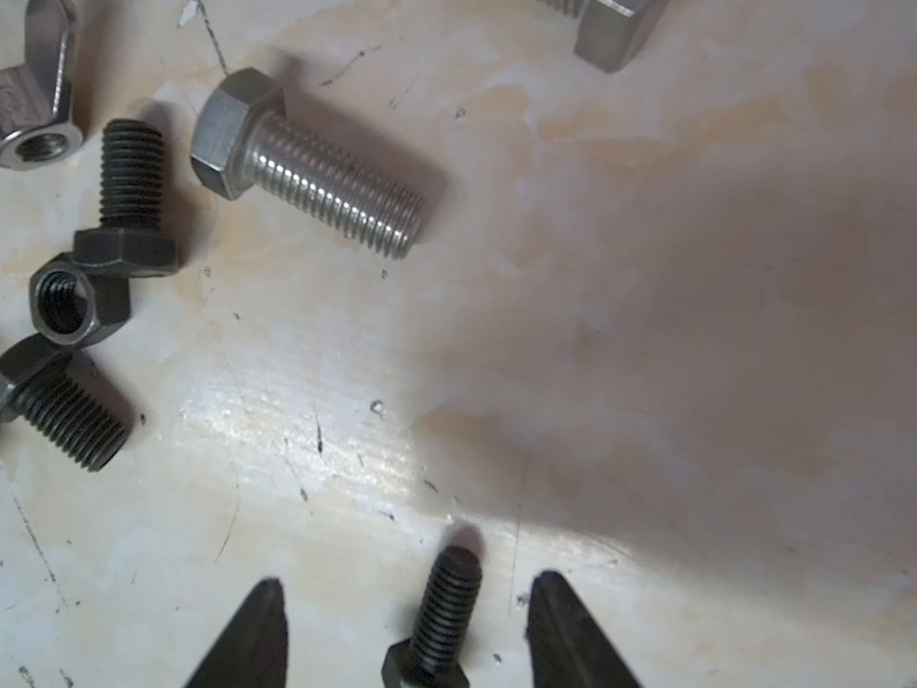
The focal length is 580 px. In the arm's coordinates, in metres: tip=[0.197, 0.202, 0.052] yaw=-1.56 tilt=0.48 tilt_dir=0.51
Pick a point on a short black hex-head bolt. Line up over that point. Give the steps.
Short black hex-head bolt: pixel (430, 644)
Where the gripper would land: (461, 505)
Offset right in the picture ≈ -0.005 m
Offset up in the picture ≈ -0.027 m
Picture right, in the arm's axes = (cos(yaw), sin(yaw)) = (cos(-1.56), sin(-1.56)) = (0.011, -1.000)
Picture up, in the arm's axes = (-sin(yaw), cos(yaw)) = (1.000, 0.011)
Move = offset right × picture right + offset up × picture up = -0.005 × (0.011, -1.000) + (-0.027) × (1.000, 0.011) = (-0.027, 0.005) m
Goal = tip + move = (0.197, 0.202) + (-0.027, 0.005) = (0.170, 0.207) m
Length of the move = √((-0.027)² + 0.005²) = 0.027 m
Lined up to begin with (within 0.02 m)? 0.027 ≥ 0.02, so no
